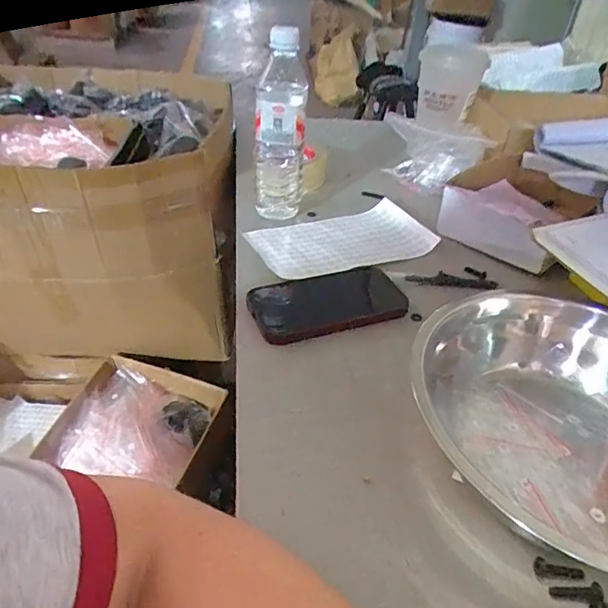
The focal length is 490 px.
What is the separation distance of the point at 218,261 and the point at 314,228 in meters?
0.207

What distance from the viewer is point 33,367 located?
0.959 metres

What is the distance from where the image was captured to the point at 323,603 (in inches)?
9.55

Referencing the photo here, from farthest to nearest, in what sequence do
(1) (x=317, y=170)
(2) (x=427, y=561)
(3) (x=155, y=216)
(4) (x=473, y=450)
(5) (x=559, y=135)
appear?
(1) (x=317, y=170), (3) (x=155, y=216), (5) (x=559, y=135), (4) (x=473, y=450), (2) (x=427, y=561)

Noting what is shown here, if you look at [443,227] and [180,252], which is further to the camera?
[180,252]

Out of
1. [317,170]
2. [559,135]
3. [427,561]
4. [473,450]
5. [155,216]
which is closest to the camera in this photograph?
[427,561]

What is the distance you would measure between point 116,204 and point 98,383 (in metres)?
0.359

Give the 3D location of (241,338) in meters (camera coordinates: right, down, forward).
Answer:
(-0.062, 0.034, 0.482)

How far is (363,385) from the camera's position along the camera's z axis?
16.99 inches

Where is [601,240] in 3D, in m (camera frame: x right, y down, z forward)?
(0.280, -0.060, 0.459)

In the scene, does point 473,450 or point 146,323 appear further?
point 146,323

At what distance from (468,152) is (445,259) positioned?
0.758 ft

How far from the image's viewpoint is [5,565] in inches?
7.86

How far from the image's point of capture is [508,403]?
16.66 inches

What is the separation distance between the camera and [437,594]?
30.2 centimetres

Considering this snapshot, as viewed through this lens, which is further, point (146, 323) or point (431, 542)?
point (146, 323)

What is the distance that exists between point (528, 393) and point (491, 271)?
0.218 m

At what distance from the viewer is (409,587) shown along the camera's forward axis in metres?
0.304

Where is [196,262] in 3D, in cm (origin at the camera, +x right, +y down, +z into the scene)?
(-17.1, -6.6, 77.7)

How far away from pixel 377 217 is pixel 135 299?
41.1 centimetres

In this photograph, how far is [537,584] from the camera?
0.314 metres

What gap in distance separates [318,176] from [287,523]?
578 millimetres

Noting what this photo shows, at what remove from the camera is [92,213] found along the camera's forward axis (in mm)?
669
